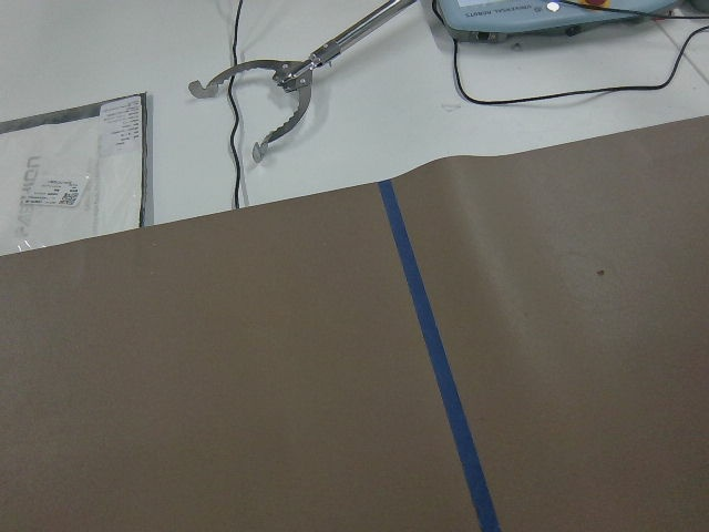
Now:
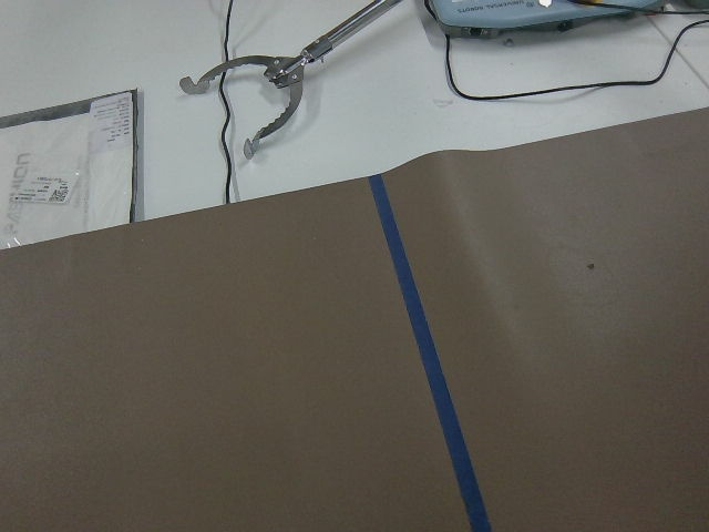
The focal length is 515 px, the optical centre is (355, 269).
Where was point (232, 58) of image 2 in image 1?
[240, 62]
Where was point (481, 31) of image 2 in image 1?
[489, 35]
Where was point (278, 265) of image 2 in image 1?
[288, 270]
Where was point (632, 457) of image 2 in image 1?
[641, 463]
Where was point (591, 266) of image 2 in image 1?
[600, 272]
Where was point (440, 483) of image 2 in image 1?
[450, 489]
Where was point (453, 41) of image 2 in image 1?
[461, 45]
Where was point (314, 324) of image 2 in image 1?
[324, 328]
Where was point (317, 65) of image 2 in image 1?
[325, 70]
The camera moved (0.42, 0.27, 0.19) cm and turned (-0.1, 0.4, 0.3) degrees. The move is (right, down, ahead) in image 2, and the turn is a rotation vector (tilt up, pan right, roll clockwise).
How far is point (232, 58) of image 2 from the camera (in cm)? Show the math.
Same point in image 1: (240, 62)
Lens distortion: small
Without the rotation = (240, 62) rotated by (0.1, -0.4, -0.3) degrees = (235, 61)
Shift in x = 235 - 232 = 3 px, too small to triangulate
Estimated depth ≈ 65.2 cm
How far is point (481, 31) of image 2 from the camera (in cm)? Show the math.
Same point in image 1: (489, 35)
Lens distortion: small
Without the rotation = (489, 35) rotated by (0.1, -0.4, -0.3) degrees = (484, 34)
Shift in x = 484 - 481 = 3 px, too small to triangulate
Estimated depth ≈ 63.1 cm
